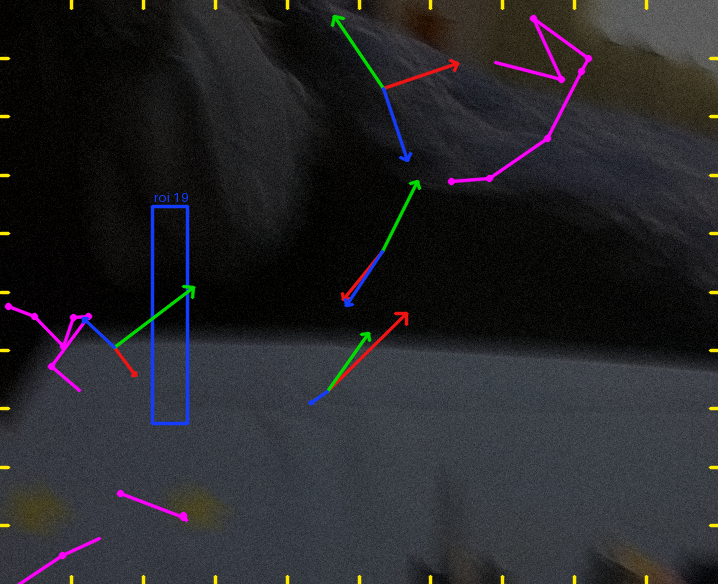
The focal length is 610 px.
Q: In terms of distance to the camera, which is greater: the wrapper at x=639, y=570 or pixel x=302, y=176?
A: I think pixel x=302, y=176.
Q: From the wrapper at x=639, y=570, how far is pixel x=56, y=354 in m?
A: Close to 0.354 metres.
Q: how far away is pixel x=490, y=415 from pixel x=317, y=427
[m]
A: They're about 0.099 metres apart.
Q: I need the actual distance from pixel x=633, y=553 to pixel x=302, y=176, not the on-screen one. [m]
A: It comes to 0.721 metres.
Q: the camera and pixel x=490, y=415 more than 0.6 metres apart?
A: no
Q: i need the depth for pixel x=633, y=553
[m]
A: 0.225 metres.
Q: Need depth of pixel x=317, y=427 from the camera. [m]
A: I'd say 0.312 metres.
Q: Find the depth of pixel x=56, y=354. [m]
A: Around 0.358 metres.
